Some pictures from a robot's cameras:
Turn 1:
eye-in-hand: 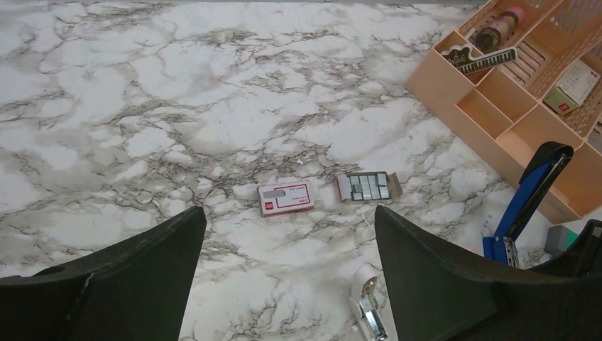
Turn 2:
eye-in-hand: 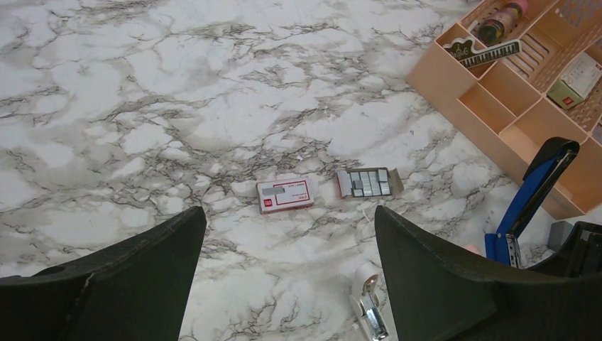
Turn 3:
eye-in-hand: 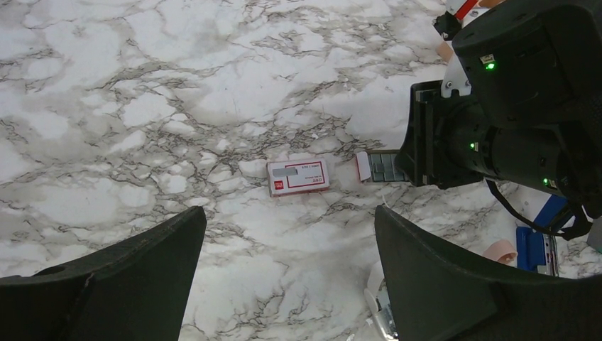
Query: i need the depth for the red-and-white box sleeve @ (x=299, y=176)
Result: Roughly 35.0 centimeters
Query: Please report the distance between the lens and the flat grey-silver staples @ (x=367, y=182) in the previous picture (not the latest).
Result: Roughly 42.5 centimeters
